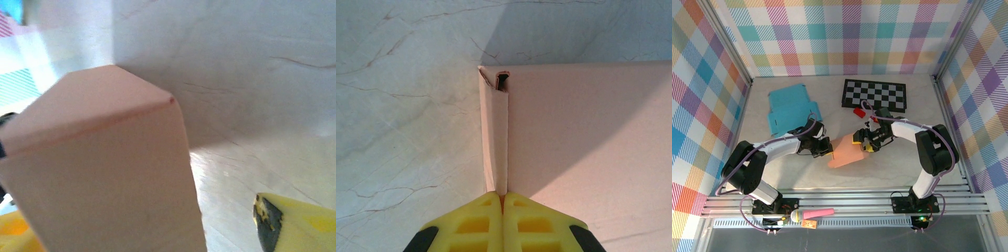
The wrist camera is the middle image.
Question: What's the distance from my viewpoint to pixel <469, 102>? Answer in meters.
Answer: 0.106 m.

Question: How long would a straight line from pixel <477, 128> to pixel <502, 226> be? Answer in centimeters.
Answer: 6.1 cm.

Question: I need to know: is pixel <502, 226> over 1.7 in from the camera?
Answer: Yes.

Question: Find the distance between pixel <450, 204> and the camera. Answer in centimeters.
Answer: 12.3 cm.

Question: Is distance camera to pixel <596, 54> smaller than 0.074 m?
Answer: No.

